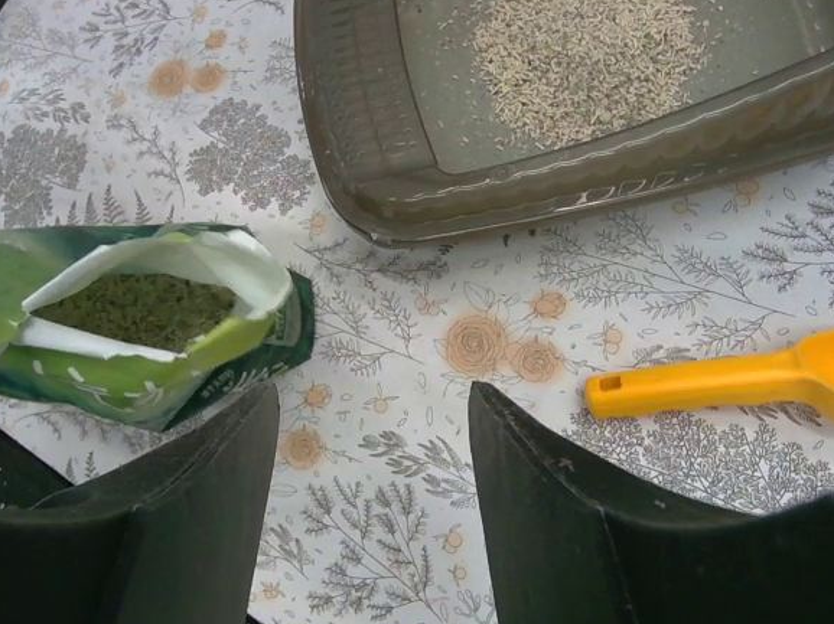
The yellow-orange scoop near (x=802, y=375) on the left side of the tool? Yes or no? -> No
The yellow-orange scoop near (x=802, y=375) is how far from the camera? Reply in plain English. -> The depth is 30.1 cm.
